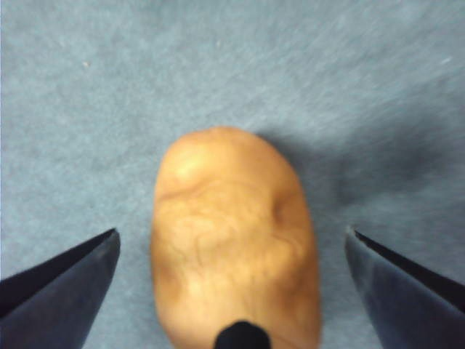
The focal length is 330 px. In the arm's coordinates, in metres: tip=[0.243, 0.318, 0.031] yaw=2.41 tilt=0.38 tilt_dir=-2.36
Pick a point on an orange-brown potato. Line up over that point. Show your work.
Orange-brown potato: at (232, 233)
Where the gripper would land: (238, 236)
Error right in the image ≈ -0.003 m
Error up in the image ≈ 0.008 m
Image right, in the arm's axes = (cos(yaw), sin(yaw)) = (cos(2.41), sin(2.41)) = (-0.744, 0.668)
Image up, in the arm's axes = (-sin(yaw), cos(yaw)) = (-0.668, -0.744)
Move = error right × image right + error up × image up = -0.003 × (-0.744, 0.668) + 0.008 × (-0.668, -0.744) = (-0.003, -0.008) m
Goal = tip + move = (0.243, 0.318) + (-0.003, -0.008) = (0.240, 0.310) m
Distance to move = √((-0.003)² + (-0.008)²) = 0.009 m
Lined up to begin with (within 0.02 m)? 0.009 < 0.02, so yes
